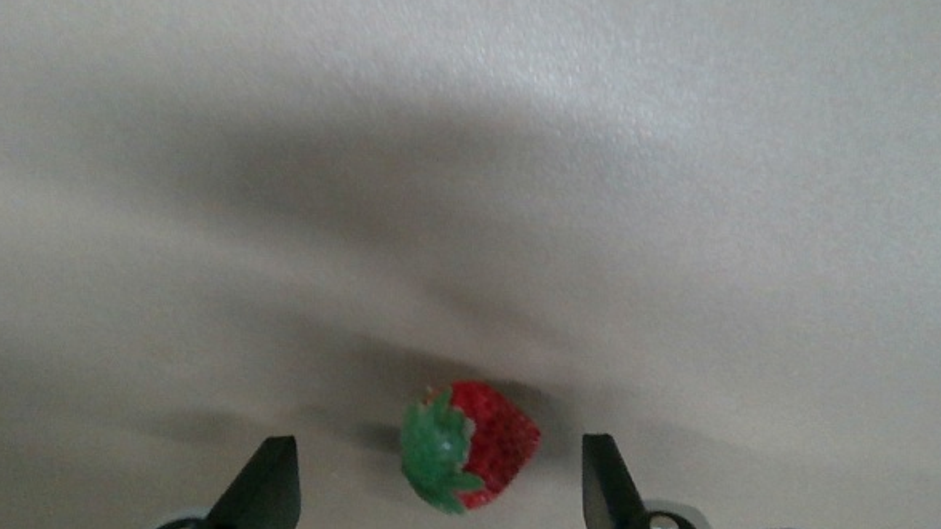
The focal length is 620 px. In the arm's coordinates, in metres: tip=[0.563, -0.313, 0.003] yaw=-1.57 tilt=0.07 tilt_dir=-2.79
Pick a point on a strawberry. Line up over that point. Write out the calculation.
Strawberry: at (466, 440)
Where the gripper would land: (441, 452)
Offset right in the picture ≈ 0.007 m
Offset up in the picture ≈ 0.011 m
Picture right, in the arm's axes = (cos(yaw), sin(yaw)) = (cos(-1.57), sin(-1.57)) = (0.001, -1.000)
Picture up, in the arm's axes = (-sin(yaw), cos(yaw)) = (1.000, 0.001)
Move = offset right × picture right + offset up × picture up = 0.007 × (0.001, -1.000) + 0.011 × (1.000, 0.001) = (0.011, -0.007) m
Target = tip + move = (0.563, -0.313) + (0.011, -0.007) = (0.574, -0.320) m
Length of the move = √(0.011² + (-0.007)²) = 0.013 m
Lined up before the move (within 0.02 m)? 0.013 < 0.02, so yes
